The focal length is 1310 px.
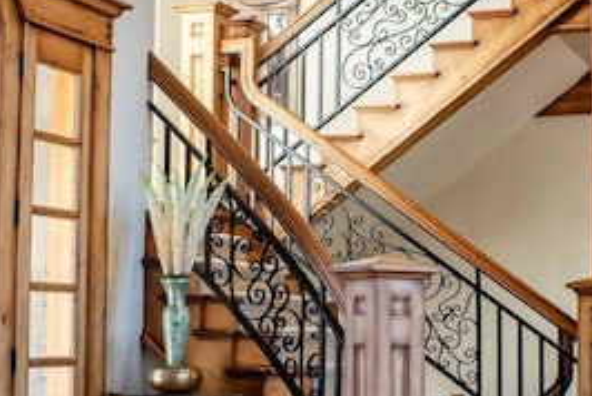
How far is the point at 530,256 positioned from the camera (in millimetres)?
9098

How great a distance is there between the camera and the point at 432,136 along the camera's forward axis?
8.09 m

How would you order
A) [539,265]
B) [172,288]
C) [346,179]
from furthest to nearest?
[539,265], [346,179], [172,288]

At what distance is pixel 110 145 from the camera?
538cm

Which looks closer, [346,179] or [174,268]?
[174,268]

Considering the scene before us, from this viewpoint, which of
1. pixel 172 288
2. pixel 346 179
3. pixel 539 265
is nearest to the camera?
pixel 172 288

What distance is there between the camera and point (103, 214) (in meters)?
5.31

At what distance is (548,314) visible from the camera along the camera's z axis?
6536 mm

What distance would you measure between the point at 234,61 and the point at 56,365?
9.82 feet

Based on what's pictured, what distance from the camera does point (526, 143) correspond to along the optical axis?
359 inches

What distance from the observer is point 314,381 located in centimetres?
556

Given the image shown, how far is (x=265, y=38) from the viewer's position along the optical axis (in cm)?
895

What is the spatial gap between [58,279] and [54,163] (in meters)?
0.45

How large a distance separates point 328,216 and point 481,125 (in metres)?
1.35

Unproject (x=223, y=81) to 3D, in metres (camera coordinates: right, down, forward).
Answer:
(-0.41, -0.67, 7.60)

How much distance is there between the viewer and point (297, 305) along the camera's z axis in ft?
20.3

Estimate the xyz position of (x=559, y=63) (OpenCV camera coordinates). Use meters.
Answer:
(1.65, -0.84, 8.19)

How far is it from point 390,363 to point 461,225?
474 cm

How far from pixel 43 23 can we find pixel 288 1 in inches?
206

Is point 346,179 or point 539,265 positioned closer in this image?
point 346,179

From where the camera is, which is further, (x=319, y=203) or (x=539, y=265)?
(x=539, y=265)

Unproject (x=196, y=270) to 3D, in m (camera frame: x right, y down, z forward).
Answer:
(-0.41, 0.30, 5.51)

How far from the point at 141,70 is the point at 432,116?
231cm
